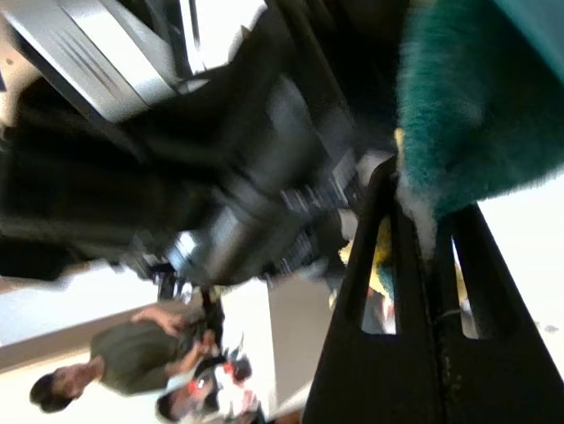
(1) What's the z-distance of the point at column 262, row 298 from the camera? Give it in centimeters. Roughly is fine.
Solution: 160 cm
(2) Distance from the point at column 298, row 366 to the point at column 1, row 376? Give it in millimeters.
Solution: 2521 mm
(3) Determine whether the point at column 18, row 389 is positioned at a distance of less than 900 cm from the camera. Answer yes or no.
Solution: Yes
